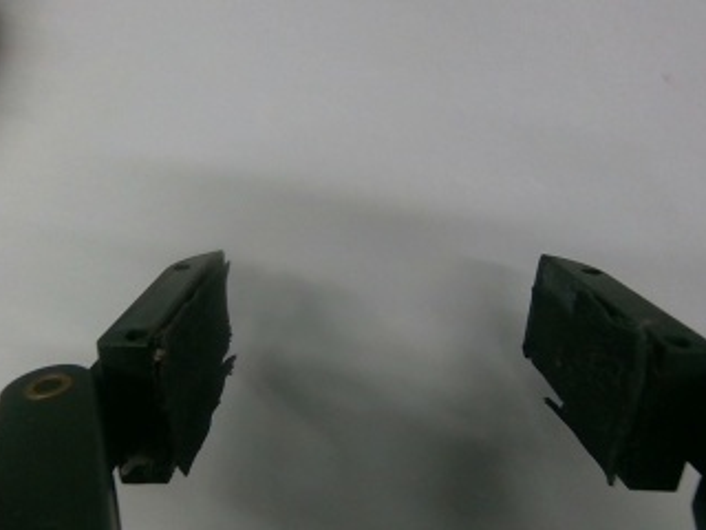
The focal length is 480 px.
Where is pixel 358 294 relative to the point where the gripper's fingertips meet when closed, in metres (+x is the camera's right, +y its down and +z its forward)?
(-0.002, 0.001, 0.011)

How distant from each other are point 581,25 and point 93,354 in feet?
0.606

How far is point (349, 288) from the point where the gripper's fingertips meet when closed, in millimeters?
12

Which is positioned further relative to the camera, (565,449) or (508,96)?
(508,96)

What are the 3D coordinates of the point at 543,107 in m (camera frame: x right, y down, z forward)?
(0.060, -0.049, 0.153)

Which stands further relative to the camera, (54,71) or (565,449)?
(54,71)

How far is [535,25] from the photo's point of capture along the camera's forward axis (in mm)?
168

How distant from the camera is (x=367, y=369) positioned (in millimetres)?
116

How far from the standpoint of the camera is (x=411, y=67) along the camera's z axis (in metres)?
0.156

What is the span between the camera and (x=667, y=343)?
0.066m

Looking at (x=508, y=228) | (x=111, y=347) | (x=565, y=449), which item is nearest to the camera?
(x=111, y=347)

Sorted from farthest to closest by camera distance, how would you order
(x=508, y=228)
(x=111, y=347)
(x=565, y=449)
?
(x=508, y=228), (x=565, y=449), (x=111, y=347)

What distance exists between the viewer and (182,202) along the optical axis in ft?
0.432

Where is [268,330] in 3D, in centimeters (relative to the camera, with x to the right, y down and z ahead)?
(-2.1, 1.6, 11.8)

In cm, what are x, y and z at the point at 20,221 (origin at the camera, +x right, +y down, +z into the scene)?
(-9.1, -1.2, 12.6)

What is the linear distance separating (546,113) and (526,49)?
0.027 m

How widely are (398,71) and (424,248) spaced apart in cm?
6.3

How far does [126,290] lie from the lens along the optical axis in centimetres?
12.0

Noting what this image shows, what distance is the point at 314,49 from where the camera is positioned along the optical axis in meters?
0.157

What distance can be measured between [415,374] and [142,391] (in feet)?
0.226

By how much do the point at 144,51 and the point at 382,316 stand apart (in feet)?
0.383

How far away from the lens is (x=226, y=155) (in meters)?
0.138

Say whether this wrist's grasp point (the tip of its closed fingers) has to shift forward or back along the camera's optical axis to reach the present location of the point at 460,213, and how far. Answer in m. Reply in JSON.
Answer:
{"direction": "forward", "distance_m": 0.022}

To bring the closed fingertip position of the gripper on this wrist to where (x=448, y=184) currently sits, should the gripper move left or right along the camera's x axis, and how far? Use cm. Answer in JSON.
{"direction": "right", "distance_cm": 2.4}

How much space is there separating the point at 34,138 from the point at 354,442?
0.126m

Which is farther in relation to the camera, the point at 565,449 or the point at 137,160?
the point at 137,160

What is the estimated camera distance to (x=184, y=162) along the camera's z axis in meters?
0.137
